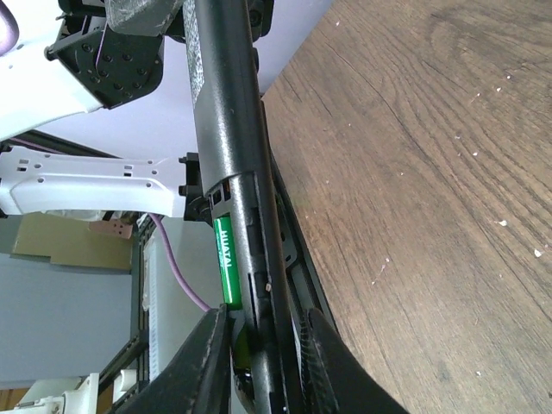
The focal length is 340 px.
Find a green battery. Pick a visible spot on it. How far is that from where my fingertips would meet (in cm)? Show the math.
Where the fingertips would meet: at (279, 328), depth ≈ 9.5 cm
Green battery: at (222, 223), depth ≈ 8.9 cm
Ahead = object depth - fingertip depth = 8.9 - 9.5 = -0.6 cm
Right of the fingertips ≈ -1.5 cm
Down from the fingertips ≈ -3.0 cm
Total distance = √(ahead² + right² + down²) = √((-0.6)² + (-1.5)² + (-3.0)²) = 3.4 cm
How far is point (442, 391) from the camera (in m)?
0.274
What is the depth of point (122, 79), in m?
0.252
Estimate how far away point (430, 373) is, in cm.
28.5
